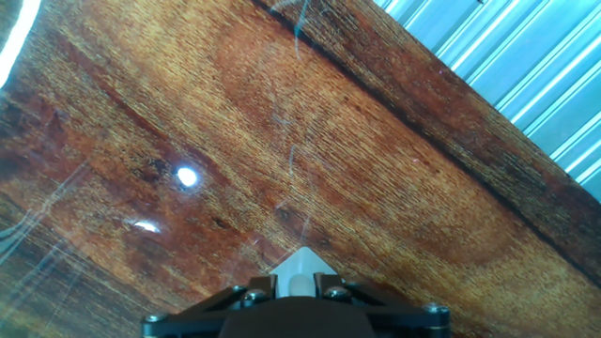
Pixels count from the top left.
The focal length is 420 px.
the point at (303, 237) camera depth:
47 centimeters
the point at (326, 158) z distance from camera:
43 centimeters
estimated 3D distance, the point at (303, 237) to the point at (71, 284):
29 centimeters
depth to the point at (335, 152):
42 centimeters
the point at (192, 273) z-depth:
49 centimeters
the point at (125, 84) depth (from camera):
40 centimeters
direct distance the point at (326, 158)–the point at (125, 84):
21 centimeters
